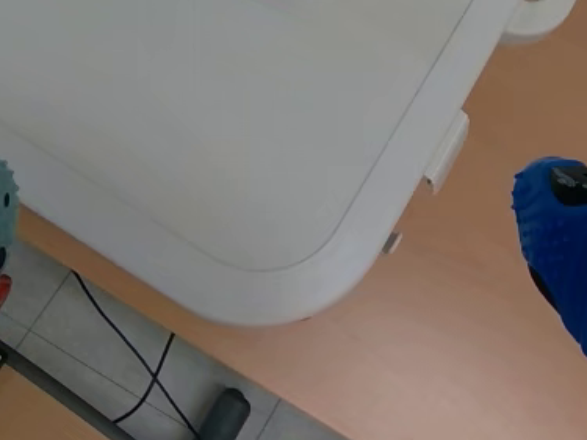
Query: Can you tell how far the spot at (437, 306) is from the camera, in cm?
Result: About 50.4 cm from the camera.
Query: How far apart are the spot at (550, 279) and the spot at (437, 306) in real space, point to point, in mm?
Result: They're about 413 mm apart.
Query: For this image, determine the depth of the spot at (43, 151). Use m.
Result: That's 0.259 m.
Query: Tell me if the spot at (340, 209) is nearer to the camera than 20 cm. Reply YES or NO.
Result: NO
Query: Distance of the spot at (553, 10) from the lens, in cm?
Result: Looks like 32.3 cm.
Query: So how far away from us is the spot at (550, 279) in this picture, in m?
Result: Somewhere near 0.102 m.
